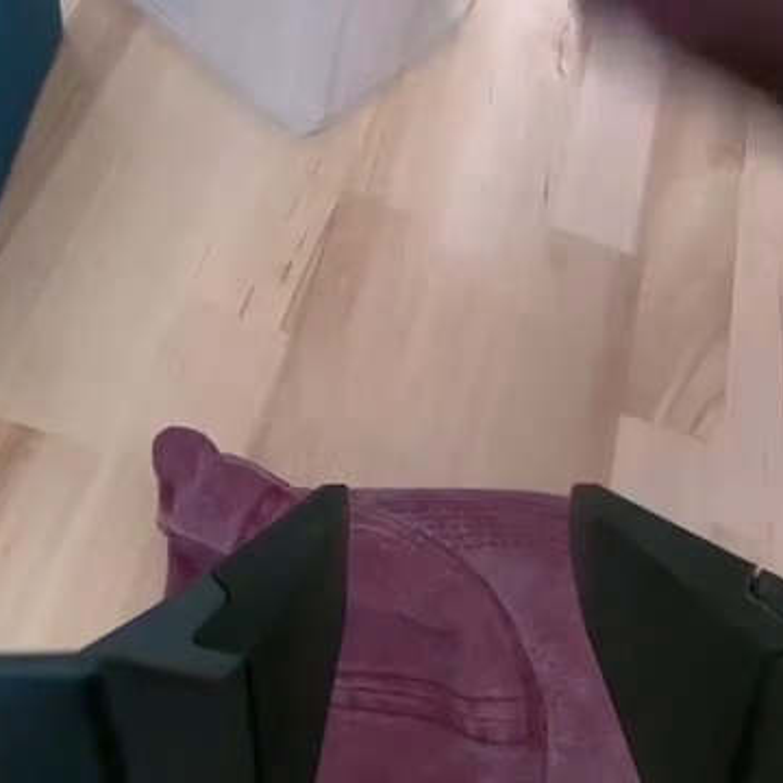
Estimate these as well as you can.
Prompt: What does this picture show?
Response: It shows a view past two dark gripper fingers towards a maroon stitched fabric item on a light wooden surface, with a few other objects partly visible around the edges.

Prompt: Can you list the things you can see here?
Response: I can see two dark gripper fingers, a maroon piece of fabric with stitched seams, a pale translucent or whitish object, a blue object at the left edge, a blurry dark reddish shape and a wooden surface.

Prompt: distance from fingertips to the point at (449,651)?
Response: Around 12.9 cm.

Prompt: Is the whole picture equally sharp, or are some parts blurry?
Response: Some parts are blurry, especially the dark shape in the top right corner.

